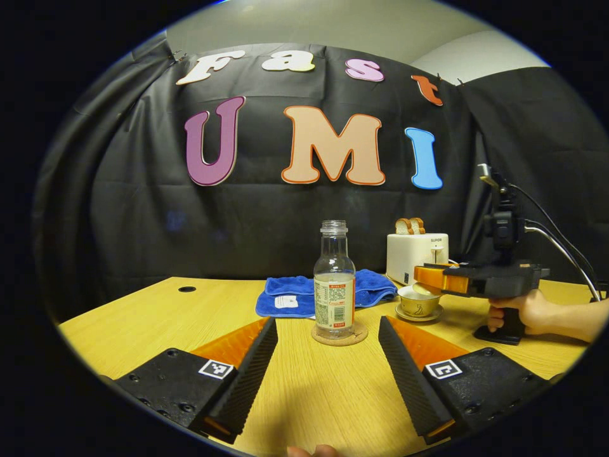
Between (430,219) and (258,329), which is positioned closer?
(258,329)

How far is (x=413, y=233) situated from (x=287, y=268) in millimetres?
391

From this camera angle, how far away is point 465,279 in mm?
192

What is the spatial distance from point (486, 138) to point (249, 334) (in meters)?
1.086

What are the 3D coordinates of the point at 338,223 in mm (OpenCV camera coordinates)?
(46, -8, 275)

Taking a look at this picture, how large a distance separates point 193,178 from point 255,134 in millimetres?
257

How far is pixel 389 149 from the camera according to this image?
61.9 cm

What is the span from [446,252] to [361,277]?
23.2 cm

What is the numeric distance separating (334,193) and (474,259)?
0.662 metres

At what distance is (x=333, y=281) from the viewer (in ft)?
0.840

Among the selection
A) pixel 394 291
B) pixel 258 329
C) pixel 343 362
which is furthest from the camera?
pixel 394 291

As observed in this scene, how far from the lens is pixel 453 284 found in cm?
21.2

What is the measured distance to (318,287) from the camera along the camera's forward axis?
0.266 meters

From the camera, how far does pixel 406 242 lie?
17.98 inches

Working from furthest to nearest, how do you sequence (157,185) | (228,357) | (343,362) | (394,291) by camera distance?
(157,185), (394,291), (343,362), (228,357)

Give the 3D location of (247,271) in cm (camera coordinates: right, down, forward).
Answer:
(-18.7, 15.6, 61.9)

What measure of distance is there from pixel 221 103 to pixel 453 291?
2.895ft

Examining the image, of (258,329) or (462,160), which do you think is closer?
(258,329)

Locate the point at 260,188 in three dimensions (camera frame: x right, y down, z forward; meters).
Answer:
(-0.135, -0.135, 0.592)

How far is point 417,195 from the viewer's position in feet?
2.111

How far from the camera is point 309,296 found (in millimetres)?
430

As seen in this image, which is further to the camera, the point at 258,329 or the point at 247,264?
the point at 247,264

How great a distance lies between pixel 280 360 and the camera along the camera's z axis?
0.207 metres
